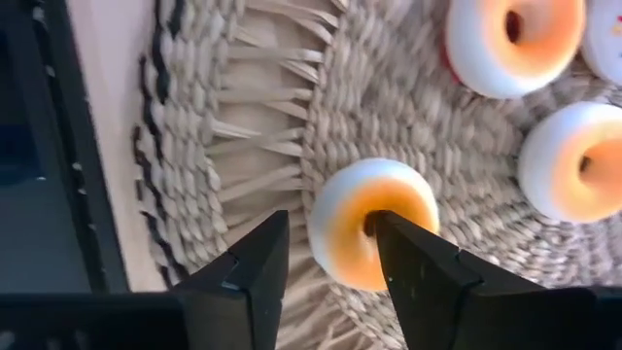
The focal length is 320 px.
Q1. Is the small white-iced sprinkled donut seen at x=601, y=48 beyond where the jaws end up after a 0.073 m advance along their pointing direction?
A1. nope

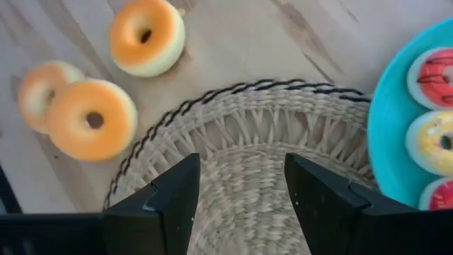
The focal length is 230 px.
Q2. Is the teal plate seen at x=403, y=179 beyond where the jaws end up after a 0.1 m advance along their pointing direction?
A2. nope

